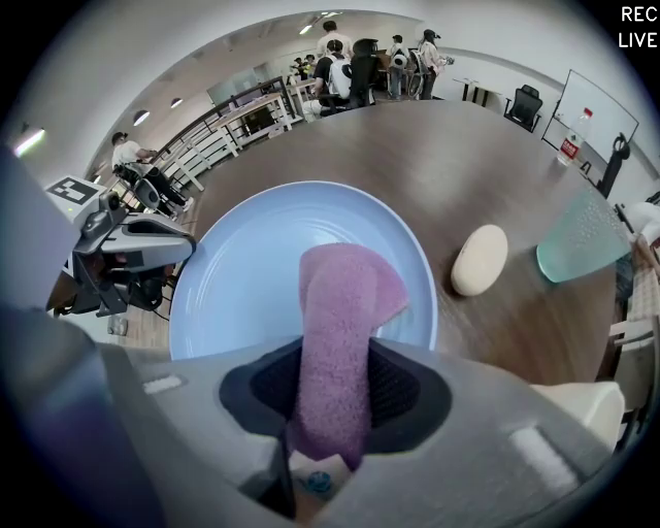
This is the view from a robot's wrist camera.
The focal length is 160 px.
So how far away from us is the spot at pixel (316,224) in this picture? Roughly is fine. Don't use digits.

sixteen centimetres

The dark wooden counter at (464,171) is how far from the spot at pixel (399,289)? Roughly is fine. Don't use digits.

twenty-three centimetres

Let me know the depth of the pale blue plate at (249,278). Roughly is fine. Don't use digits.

sixteen centimetres

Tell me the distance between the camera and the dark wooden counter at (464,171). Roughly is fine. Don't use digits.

seventeen centimetres

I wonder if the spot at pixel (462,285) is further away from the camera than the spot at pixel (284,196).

no

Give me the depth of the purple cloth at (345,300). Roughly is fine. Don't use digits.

nine centimetres

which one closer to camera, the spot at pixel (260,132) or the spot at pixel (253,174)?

the spot at pixel (253,174)

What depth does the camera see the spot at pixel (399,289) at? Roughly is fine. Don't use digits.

eleven centimetres

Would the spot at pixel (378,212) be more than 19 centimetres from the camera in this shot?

no

